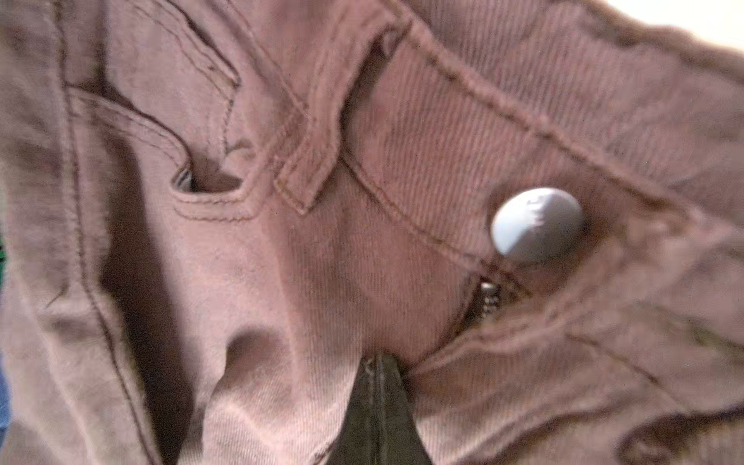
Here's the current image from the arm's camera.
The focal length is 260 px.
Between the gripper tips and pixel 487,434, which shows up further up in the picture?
The gripper tips are further up in the picture.
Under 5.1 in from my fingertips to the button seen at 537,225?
yes
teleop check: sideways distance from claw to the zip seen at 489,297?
Around 1.4 in to the right.
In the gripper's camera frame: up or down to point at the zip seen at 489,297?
Nudge it up.
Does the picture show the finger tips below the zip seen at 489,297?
Yes.
